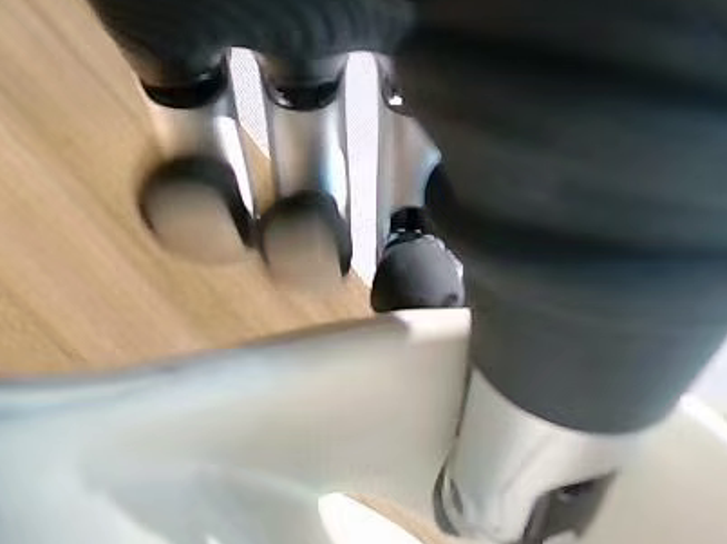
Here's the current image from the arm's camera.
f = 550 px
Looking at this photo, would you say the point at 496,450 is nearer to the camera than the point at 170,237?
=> Yes.
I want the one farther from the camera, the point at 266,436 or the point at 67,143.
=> The point at 67,143, it's more distant.
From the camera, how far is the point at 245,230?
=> I'd estimate 9.2 centimetres.
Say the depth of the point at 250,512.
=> About 9.8 centimetres from the camera.
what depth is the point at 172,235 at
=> About 8.8 centimetres from the camera.
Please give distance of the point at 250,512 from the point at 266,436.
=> 2.1 centimetres
